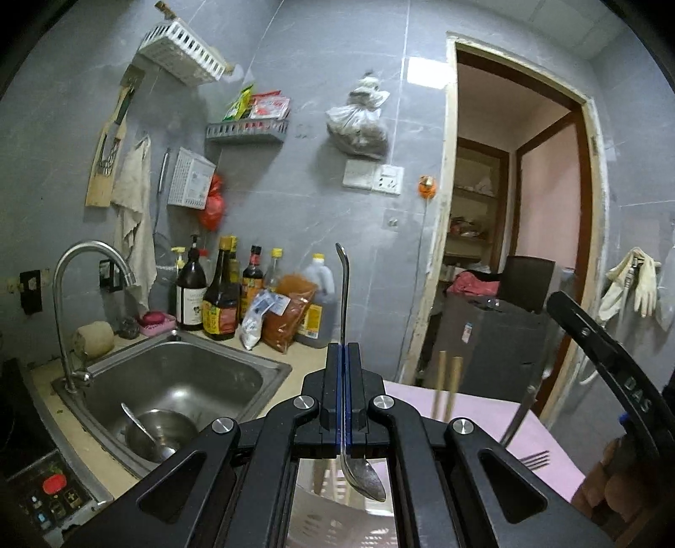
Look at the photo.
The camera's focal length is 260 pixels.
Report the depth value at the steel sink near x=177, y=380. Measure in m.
0.540 meters

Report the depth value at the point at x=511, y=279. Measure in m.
1.381 meters

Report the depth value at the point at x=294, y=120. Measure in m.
0.715 meters

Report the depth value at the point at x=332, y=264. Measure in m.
0.761 meters

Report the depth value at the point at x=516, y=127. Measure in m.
1.478 meters

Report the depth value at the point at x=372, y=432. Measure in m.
0.072 meters

